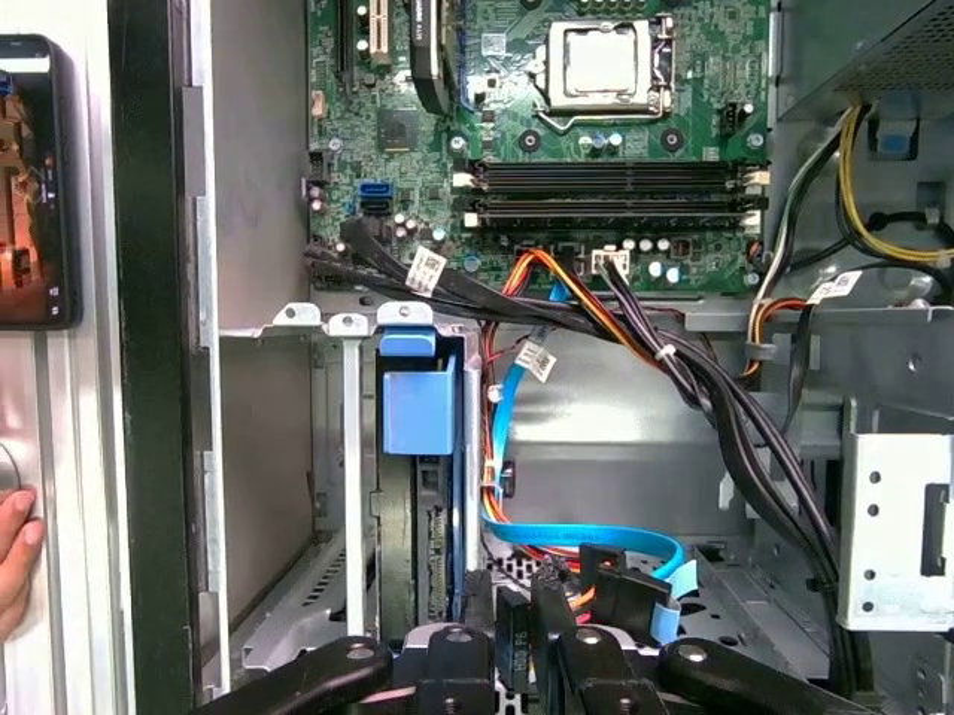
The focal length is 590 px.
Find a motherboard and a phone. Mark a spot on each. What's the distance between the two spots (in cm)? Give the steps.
Motherboard: at (591, 133), depth ≈ 31.2 cm
Phone: at (38, 246), depth ≈ 33.8 cm
Gap across the image ≈ 32.0 cm
Depth gap = 33.8 − 31.2 = 2.6 cm
Total distance = √(gap across the image² + depth gap²) = √(32.0² + 2.6²) = 32.1 cm
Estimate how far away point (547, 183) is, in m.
0.307
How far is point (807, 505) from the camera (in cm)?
21.8
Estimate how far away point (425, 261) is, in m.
0.248
